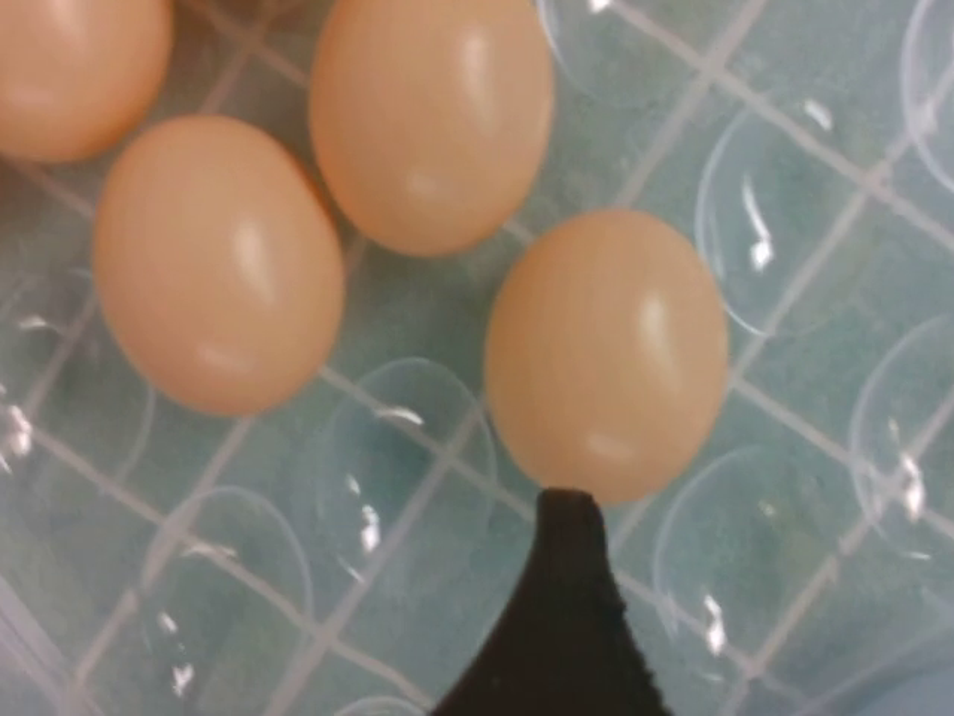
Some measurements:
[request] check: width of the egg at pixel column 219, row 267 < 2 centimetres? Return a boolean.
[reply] False
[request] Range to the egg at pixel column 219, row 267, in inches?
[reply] It's roughly 6.4 inches from the lens.
